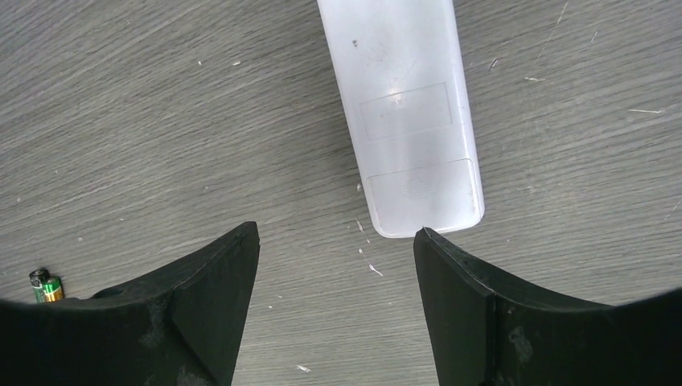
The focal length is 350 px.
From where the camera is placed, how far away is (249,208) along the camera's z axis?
20.8 centimetres

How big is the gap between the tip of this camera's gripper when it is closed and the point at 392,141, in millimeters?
49

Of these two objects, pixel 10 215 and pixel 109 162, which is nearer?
pixel 109 162

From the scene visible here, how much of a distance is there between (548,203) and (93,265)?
301 mm

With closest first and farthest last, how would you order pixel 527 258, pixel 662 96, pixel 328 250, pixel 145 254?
pixel 662 96, pixel 527 258, pixel 328 250, pixel 145 254

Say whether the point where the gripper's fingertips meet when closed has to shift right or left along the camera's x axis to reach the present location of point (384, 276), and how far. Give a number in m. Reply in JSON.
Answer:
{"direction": "right", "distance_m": 0.027}

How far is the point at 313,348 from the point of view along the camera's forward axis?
9.08 inches

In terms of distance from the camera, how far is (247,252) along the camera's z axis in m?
0.133

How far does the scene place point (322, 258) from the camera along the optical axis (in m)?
0.207

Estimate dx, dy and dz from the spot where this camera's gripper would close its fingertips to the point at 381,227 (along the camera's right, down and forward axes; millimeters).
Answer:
(22, 0, 23)

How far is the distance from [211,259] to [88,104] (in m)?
0.176

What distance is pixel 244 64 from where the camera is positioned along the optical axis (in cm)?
18.1

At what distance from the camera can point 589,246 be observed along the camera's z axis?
0.170m

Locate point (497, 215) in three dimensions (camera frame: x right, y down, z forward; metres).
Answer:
(0.078, 0.011, 0.176)

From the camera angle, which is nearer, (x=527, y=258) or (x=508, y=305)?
(x=508, y=305)

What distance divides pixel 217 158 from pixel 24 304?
0.165 meters

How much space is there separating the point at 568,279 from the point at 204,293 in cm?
17.6

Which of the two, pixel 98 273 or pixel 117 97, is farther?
pixel 98 273

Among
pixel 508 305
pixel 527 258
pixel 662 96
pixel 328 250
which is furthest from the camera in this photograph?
pixel 328 250

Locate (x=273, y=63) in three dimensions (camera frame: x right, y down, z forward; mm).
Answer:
(-35, -67, 177)

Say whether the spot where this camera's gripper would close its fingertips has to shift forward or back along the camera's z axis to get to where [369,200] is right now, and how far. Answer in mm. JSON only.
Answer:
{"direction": "forward", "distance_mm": 21}

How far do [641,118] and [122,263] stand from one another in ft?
1.028

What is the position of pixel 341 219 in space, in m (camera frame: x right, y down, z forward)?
(-0.001, 0.014, 0.196)

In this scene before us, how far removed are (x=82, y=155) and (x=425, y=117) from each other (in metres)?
0.218

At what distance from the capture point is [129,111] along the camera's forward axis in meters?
0.206

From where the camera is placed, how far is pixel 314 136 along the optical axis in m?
0.185

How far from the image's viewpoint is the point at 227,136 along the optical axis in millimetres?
196
